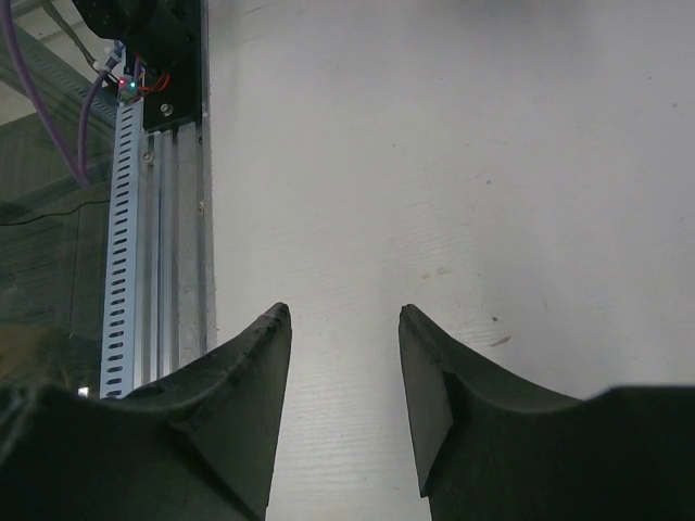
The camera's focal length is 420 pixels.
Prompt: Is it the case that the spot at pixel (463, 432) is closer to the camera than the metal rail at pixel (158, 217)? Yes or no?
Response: Yes

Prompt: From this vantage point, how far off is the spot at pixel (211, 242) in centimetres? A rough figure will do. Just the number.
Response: 40

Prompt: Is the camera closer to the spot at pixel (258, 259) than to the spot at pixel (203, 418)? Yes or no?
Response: No

